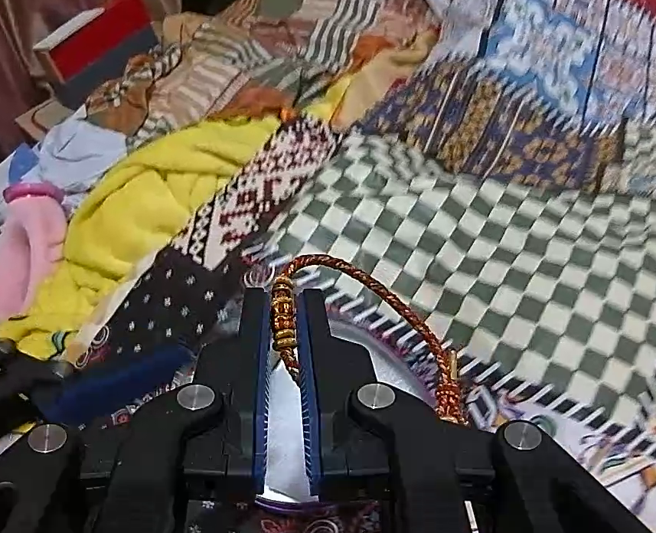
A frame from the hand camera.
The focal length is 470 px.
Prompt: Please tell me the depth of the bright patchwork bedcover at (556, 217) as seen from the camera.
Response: 27.4 cm

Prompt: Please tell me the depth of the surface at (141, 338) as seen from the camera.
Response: 30.3 cm

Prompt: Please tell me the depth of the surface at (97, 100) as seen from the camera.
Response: 72.8 cm

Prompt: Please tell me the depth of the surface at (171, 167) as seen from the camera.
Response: 42.3 cm

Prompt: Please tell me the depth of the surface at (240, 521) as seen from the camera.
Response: 21.2 cm

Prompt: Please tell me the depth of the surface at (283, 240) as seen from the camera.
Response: 29.2 cm

